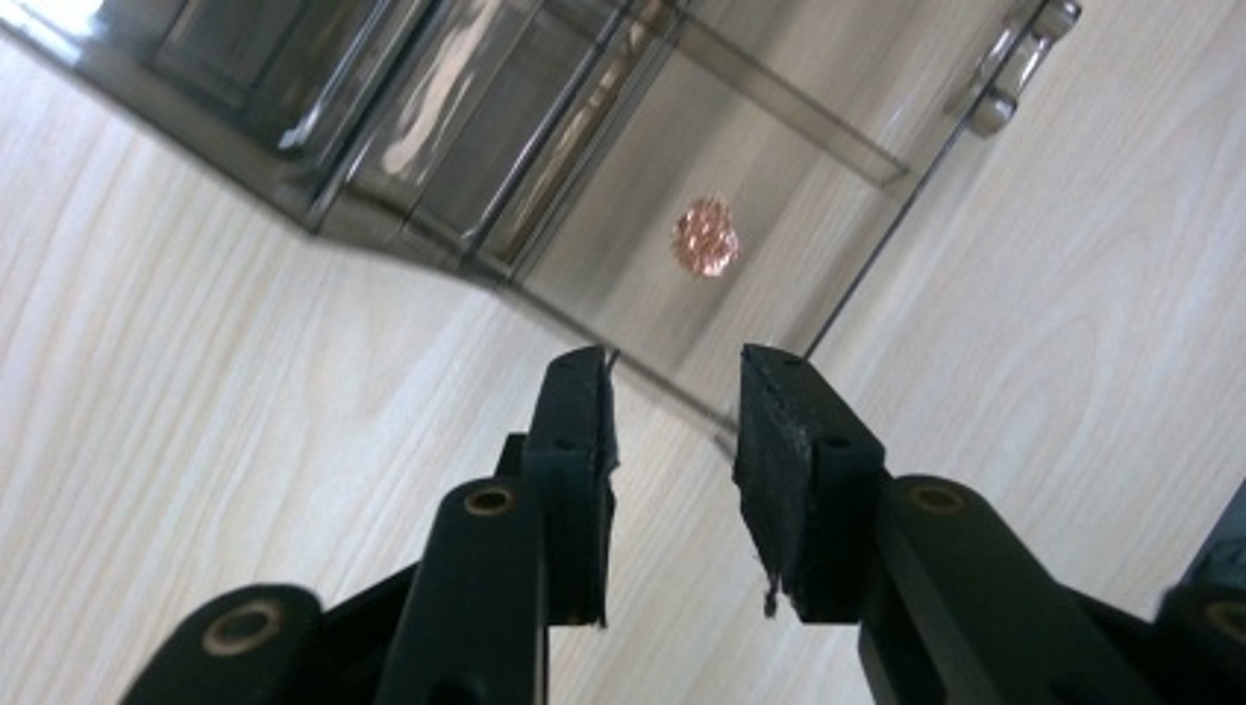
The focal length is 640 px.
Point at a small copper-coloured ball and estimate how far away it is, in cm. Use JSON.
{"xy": [706, 236], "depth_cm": 19.8}
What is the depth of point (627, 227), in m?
0.200
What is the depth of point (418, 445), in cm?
20.6
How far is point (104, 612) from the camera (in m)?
0.216
